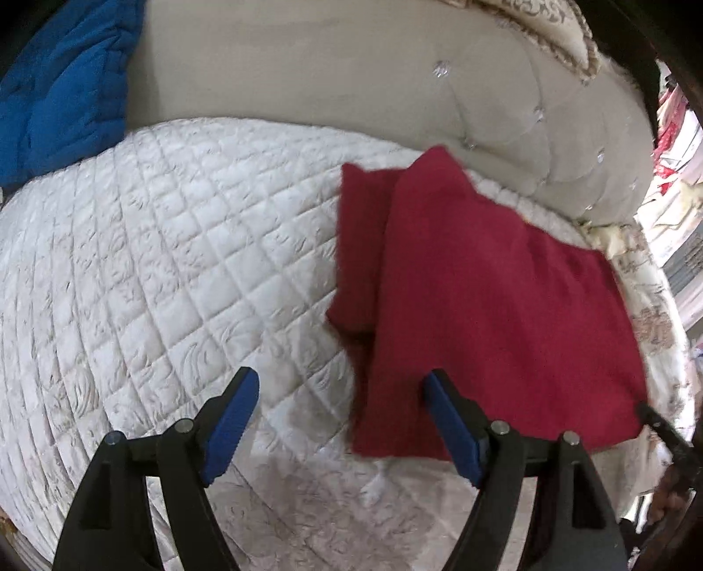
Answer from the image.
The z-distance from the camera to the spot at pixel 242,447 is 12.8 centimetres.
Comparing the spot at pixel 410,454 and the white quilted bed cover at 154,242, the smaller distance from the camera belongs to the spot at pixel 410,454.
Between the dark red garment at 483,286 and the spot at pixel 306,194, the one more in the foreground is the dark red garment at 483,286.
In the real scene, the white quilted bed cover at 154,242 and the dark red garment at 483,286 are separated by 24.5 centimetres, point to point.
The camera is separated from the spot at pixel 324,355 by 16.5 centimetres.
